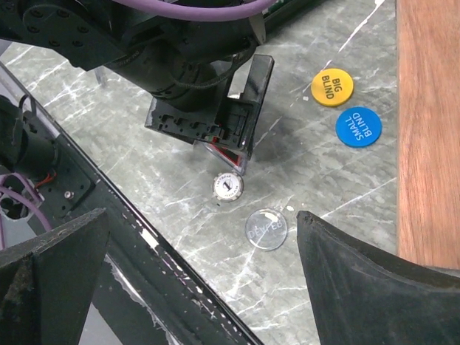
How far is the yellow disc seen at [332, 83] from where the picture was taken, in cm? I'd say 39.9 cm.
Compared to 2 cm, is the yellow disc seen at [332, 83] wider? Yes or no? yes
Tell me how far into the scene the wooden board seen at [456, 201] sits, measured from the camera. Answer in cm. 32.2 cm, roughly.
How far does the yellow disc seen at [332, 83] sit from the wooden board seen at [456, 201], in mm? Looks like 189 mm.
